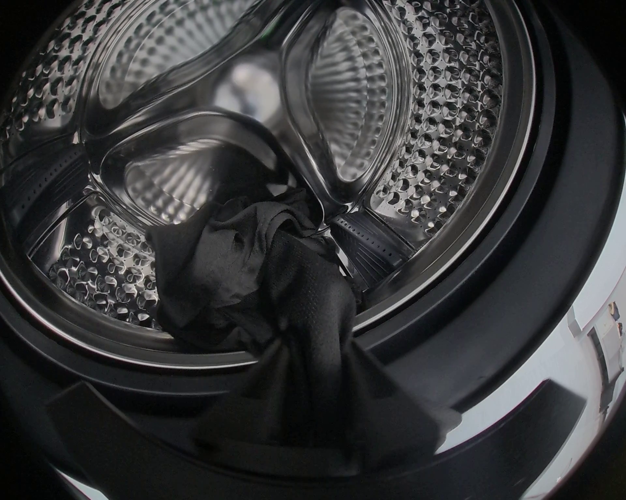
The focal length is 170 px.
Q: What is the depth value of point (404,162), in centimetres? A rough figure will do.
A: 25 centimetres from the camera.
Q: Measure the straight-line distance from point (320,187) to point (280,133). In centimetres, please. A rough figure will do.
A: Roughly 11 centimetres in a straight line.
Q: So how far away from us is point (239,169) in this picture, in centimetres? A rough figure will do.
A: The depth is 21 centimetres.
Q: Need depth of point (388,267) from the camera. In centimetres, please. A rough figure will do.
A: Close to 19 centimetres.
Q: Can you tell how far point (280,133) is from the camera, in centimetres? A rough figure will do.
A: It's 19 centimetres away.
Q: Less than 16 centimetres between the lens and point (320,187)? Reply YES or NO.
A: NO.
